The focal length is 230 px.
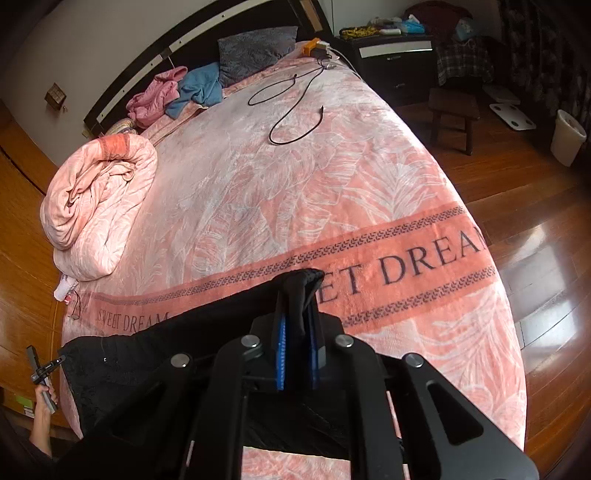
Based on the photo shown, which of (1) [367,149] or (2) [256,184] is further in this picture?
(2) [256,184]

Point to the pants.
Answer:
(148,358)

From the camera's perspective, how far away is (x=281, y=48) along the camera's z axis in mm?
836

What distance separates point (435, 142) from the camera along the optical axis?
91.9 centimetres

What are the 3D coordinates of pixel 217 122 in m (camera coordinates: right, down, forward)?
(-0.312, -0.472, 0.769)

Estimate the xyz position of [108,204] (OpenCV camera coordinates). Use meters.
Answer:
(-0.664, -0.133, 0.588)

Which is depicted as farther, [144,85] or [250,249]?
[144,85]

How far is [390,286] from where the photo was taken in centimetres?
27.5

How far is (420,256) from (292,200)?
235mm

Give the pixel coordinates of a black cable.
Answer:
[291,109]

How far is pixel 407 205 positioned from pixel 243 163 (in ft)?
1.275

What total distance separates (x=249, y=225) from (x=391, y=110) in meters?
0.449

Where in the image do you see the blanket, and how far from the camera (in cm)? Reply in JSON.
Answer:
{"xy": [296, 185], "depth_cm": 42.0}

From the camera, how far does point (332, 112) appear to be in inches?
20.25

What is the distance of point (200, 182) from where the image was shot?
1.859ft

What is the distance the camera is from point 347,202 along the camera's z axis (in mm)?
362

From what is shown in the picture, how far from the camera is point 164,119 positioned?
3.185ft

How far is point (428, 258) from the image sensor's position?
27.4cm

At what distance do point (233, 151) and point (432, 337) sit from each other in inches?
24.30

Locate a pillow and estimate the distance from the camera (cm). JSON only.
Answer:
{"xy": [255, 52], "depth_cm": 85.9}

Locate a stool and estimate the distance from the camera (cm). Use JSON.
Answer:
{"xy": [455, 111], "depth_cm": 69.2}

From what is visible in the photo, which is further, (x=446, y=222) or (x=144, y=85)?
(x=144, y=85)
